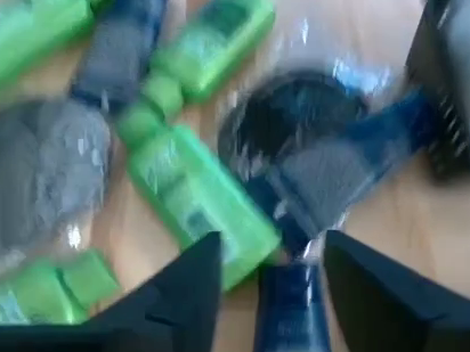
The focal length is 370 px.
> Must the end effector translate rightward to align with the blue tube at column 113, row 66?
No.
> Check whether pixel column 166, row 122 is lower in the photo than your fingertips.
No.
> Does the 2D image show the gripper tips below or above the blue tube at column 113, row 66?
The gripper tips appear below the blue tube at column 113, row 66 in the 2D image.
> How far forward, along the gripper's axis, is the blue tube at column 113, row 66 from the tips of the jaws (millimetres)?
The axial distance from the jaws to the blue tube at column 113, row 66 is 118 mm.
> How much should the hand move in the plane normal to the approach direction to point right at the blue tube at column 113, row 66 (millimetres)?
In the gripper frame, pointing the fingers straight at the blue tube at column 113, row 66 calls for a shift of 83 mm to the left and 43 mm up.
